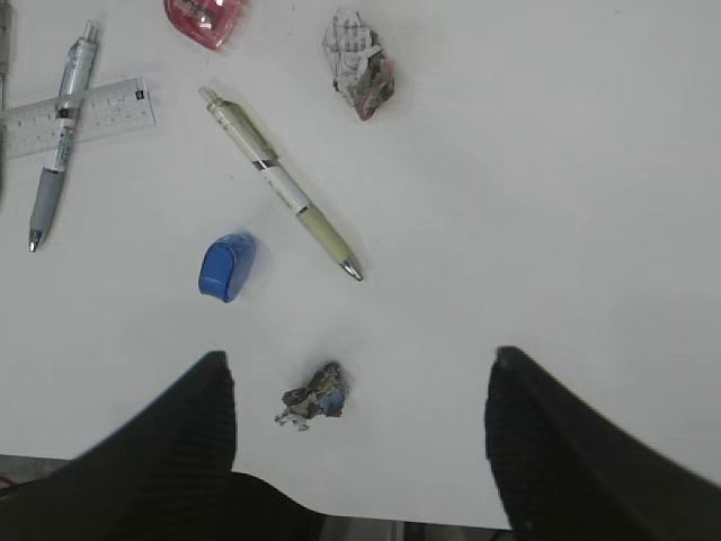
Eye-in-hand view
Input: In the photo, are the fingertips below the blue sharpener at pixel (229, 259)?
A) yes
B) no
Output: A
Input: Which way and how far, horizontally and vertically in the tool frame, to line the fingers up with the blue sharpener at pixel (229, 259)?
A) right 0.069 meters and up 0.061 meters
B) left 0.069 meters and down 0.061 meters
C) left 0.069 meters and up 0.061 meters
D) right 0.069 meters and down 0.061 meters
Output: B
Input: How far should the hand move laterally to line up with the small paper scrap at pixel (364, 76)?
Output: right 0.008 meters
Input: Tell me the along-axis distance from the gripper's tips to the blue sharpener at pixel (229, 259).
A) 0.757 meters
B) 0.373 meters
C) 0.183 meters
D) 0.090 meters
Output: C
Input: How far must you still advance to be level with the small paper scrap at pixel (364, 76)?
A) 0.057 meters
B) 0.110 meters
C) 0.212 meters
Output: C
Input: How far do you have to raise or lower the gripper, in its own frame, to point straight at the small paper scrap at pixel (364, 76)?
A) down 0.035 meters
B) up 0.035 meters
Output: B
